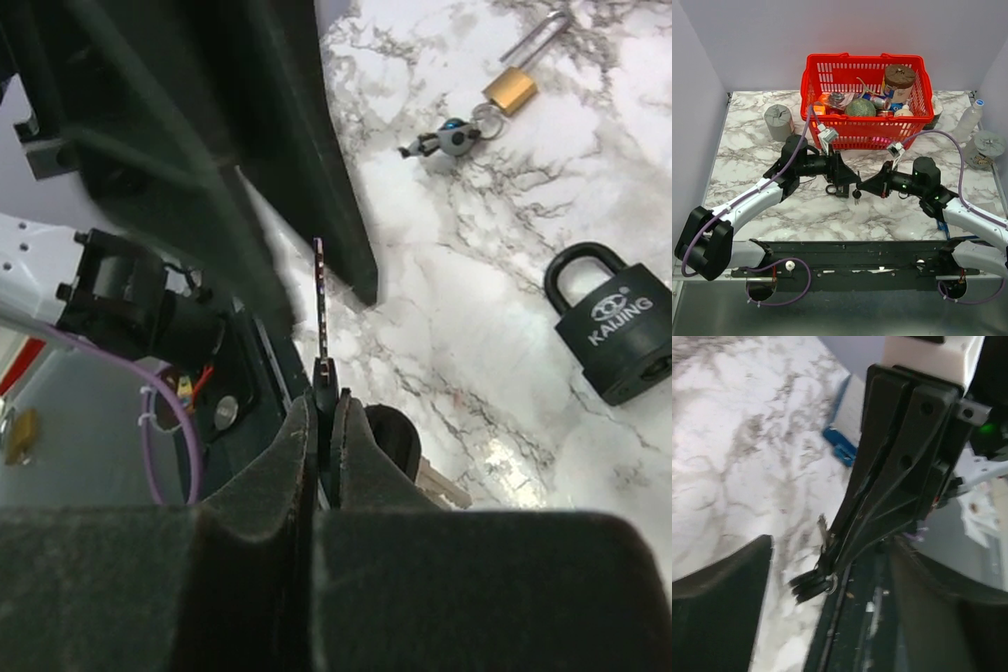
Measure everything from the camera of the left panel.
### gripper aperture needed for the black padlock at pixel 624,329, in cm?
About 5 centimeters across.

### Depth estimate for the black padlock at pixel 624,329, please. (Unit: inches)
It's about 10 inches away.

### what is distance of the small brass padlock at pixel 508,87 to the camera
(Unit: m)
Approximately 0.38 meters.

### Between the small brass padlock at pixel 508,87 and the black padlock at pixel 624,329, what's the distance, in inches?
8 inches or so.

